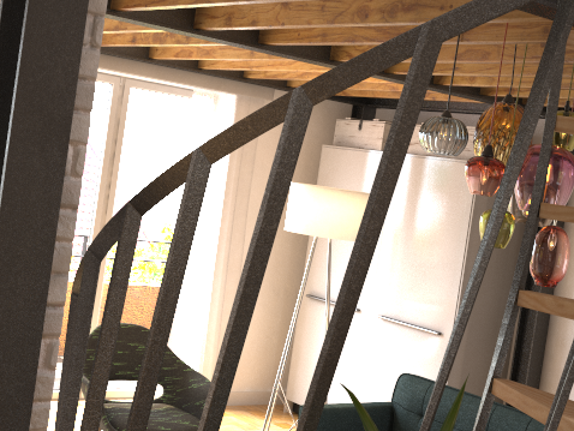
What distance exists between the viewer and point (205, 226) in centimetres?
745

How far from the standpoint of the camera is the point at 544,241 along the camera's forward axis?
4.06 m

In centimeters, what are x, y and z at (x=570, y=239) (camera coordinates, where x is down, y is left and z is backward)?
(15, -179, -682)

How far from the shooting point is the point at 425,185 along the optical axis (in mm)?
7017

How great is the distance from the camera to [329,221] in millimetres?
5933

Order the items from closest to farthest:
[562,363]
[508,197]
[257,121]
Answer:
[508,197] → [257,121] → [562,363]

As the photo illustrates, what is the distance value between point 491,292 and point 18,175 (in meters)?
5.18

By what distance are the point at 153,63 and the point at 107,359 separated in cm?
484

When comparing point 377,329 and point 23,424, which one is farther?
point 377,329

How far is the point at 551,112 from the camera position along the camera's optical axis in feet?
9.11

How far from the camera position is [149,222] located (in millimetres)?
7519

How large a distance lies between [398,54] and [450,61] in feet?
10.4

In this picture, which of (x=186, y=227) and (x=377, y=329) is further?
(x=377, y=329)

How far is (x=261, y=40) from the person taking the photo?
522 cm

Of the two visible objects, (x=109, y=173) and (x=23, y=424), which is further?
(x=109, y=173)

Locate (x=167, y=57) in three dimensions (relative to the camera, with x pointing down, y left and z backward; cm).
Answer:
(-102, 77, -676)

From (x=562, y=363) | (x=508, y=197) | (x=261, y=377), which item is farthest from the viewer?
(x=261, y=377)

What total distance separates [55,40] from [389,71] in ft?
12.5

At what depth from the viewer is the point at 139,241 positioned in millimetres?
7488

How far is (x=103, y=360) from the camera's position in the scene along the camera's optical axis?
7.46ft

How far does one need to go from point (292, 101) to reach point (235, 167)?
5697 millimetres

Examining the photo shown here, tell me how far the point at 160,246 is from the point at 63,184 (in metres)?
5.46

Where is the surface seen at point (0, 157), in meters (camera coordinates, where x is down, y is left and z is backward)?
(-0.12, 0.60, -2.20)
